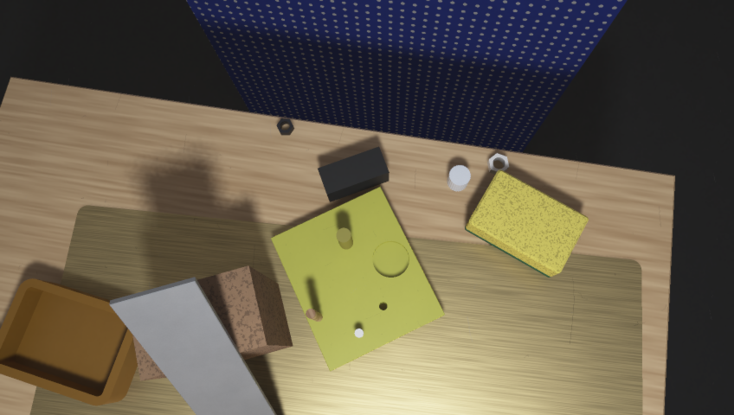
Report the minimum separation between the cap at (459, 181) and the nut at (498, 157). around 2.4 cm
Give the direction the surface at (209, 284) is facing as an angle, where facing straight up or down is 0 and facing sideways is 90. around 0 deg
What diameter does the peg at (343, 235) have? around 1.4 cm
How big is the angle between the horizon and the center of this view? around 76 deg
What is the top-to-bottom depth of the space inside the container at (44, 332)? around 2.7 cm
